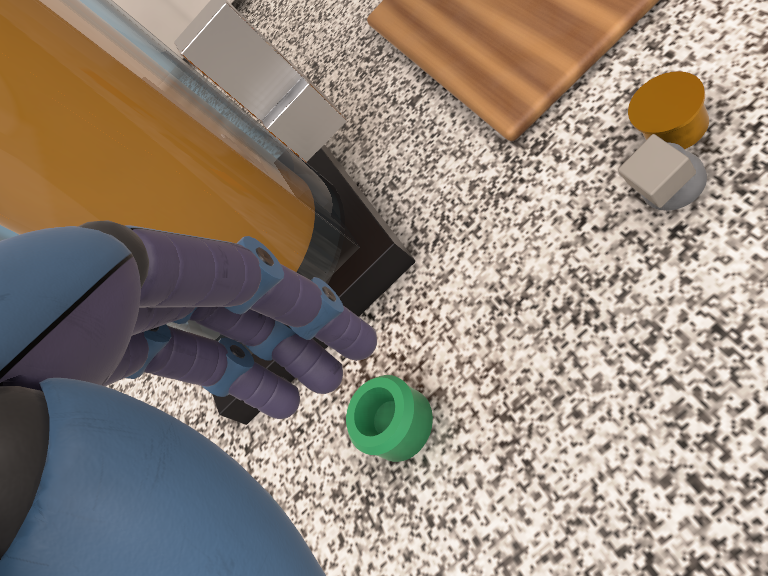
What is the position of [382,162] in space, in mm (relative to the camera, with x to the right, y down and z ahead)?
(-2, -147, 786)

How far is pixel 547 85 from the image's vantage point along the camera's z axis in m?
0.660

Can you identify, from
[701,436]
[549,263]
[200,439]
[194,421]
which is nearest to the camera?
[200,439]

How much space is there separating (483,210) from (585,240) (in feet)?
0.386

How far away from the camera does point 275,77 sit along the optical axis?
0.626 meters

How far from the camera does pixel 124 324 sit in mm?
112

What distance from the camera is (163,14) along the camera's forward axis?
1138 mm

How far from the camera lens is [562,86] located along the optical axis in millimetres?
655

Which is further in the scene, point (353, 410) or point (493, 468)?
point (353, 410)

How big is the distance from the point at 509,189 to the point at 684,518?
1.099 ft

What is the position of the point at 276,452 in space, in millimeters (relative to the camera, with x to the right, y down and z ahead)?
(-111, 169, 689)

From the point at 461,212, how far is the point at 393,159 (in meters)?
0.138

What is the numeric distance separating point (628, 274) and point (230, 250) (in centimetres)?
44.6

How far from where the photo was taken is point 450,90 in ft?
2.452

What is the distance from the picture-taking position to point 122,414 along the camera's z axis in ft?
0.278

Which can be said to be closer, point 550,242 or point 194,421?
point 550,242

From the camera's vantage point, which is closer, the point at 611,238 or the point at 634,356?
the point at 634,356

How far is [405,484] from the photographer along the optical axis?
584 millimetres

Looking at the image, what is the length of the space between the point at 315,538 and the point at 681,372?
350mm

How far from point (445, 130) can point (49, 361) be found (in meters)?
0.690

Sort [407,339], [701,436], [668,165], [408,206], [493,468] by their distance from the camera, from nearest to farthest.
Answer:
[701,436], [668,165], [493,468], [407,339], [408,206]

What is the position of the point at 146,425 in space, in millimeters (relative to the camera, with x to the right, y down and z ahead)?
(-30, 18, 86)

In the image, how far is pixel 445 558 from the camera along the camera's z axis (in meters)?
0.534
